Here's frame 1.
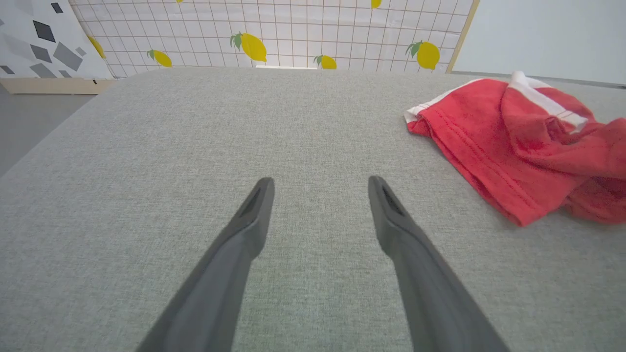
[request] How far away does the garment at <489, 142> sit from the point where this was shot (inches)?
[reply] Around 7.2 in.
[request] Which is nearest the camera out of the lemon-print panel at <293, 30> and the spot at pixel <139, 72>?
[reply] The lemon-print panel at <293, 30>.
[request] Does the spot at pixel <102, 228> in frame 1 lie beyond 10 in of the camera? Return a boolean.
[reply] False
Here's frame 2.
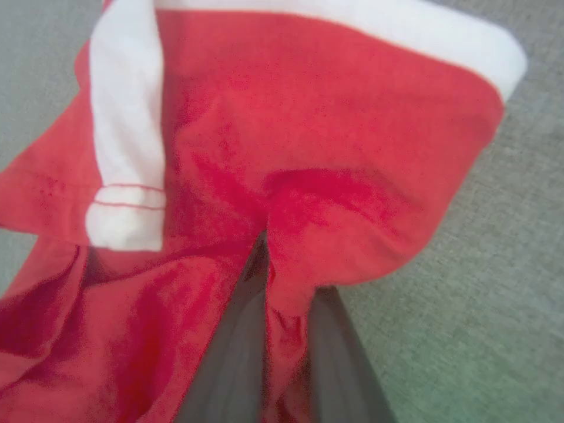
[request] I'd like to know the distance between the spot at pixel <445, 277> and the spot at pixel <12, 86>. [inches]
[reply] Around 11.8 in.
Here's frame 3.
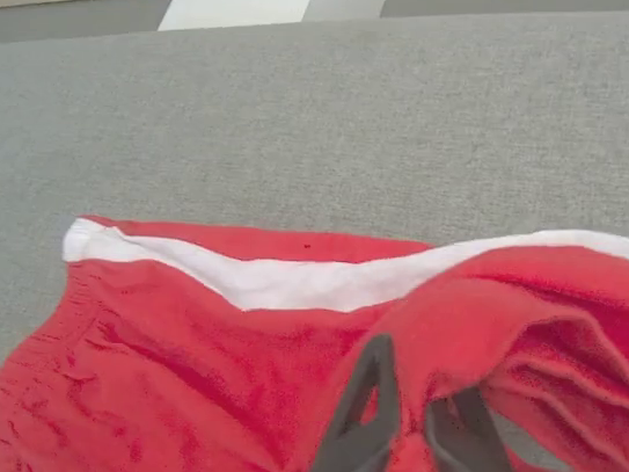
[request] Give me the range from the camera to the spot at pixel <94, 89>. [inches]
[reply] Around 16.3 in.
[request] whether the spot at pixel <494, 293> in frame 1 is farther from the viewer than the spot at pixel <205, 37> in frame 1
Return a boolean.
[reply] False
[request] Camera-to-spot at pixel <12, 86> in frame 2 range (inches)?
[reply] Around 8.0 in.
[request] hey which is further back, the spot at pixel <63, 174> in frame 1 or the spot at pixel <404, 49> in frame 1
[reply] The spot at pixel <404, 49> in frame 1.
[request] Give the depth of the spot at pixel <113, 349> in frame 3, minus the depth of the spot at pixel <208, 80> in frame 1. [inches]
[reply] -3.8 in.
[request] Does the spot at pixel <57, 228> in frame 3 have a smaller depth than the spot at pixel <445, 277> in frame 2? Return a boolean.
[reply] False
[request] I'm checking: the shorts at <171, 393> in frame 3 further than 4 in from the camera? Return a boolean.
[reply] True
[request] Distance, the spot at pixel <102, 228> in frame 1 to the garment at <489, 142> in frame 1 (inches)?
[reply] Around 11.7 in.
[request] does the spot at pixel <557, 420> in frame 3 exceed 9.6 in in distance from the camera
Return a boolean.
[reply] False
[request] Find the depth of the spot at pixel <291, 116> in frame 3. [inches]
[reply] Around 12.7 in.
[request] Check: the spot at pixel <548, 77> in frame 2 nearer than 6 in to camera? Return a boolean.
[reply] True
